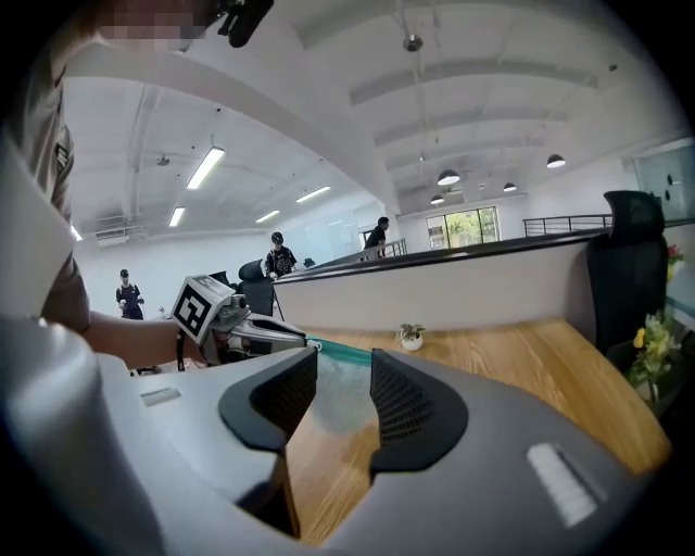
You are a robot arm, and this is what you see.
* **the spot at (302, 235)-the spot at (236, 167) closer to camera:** spot at (236, 167)
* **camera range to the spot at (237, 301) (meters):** 0.23
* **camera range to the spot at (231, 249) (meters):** 5.52
